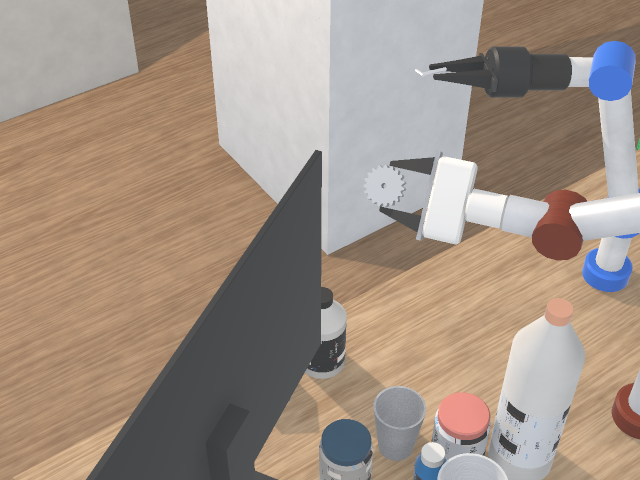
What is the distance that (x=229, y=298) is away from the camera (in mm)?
963

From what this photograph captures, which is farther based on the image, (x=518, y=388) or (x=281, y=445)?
(x=281, y=445)

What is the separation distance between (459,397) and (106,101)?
2116 millimetres

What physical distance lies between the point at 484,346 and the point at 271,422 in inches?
15.74

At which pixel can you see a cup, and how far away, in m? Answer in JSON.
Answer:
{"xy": [398, 413], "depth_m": 1.331}

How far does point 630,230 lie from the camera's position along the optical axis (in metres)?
1.135

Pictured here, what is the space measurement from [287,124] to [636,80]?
1355mm

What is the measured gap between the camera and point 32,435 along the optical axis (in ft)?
7.166

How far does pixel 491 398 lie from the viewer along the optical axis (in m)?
1.399

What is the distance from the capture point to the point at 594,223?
45.29 inches

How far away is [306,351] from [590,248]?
1.950 ft

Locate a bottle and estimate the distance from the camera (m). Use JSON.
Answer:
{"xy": [429, 462], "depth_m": 1.218}

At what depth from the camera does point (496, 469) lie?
3.967 feet

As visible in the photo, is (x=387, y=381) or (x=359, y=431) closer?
(x=359, y=431)

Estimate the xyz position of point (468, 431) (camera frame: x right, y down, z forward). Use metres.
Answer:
(0.191, 0.246, 1.235)

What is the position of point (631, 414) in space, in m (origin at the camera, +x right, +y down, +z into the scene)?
(0.434, 0.243, 1.337)

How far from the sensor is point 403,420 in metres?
1.337

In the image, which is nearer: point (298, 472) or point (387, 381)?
point (298, 472)

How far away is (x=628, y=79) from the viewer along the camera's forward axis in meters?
1.281
